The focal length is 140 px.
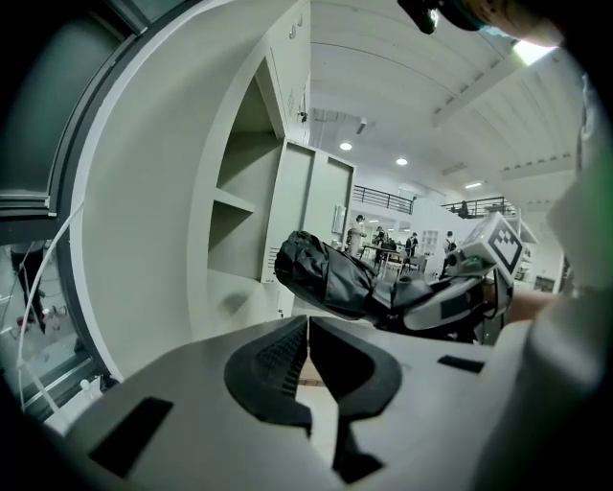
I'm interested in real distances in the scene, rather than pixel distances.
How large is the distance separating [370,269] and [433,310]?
0.087 metres

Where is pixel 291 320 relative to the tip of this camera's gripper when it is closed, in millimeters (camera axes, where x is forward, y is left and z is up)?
(-15, 19, 0)

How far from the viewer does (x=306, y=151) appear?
0.391 m

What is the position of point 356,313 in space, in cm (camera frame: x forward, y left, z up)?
(15.6, -5.8, -8.0)

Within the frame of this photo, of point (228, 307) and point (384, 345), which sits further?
point (228, 307)

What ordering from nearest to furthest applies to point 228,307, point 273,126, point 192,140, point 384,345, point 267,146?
point 384,345 → point 192,140 → point 228,307 → point 273,126 → point 267,146

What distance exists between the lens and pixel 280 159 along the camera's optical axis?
0.360 meters

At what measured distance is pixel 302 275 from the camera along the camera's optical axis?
16.3 centimetres

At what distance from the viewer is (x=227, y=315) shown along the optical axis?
21.9 centimetres

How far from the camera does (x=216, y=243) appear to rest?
403 mm

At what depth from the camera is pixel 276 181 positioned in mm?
368

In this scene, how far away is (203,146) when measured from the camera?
98mm

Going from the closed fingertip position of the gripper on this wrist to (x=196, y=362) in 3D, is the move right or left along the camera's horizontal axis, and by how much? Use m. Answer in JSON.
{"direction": "left", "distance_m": 0.056}

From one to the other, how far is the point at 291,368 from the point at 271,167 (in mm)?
436

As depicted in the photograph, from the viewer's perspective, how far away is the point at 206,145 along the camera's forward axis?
0.099 m

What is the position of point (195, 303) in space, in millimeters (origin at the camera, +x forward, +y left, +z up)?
(122, 115, -60)

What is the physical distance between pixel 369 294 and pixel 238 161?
47.5 cm

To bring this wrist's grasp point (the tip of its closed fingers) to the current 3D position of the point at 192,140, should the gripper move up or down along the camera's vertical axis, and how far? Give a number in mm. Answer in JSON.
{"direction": "up", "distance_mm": 151}

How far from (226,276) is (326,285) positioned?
347 millimetres

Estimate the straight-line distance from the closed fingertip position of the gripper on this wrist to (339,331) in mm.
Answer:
31

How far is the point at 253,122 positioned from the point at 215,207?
0.884 feet

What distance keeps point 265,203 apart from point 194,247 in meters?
0.297

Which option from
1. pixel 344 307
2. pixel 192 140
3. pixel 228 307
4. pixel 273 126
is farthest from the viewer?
pixel 273 126

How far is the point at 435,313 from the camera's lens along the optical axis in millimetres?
115

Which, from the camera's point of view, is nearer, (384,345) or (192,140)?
(384,345)

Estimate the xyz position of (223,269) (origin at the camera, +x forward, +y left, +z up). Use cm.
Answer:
(41.0, 26.0, -7.7)

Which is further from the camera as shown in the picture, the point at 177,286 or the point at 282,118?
the point at 282,118
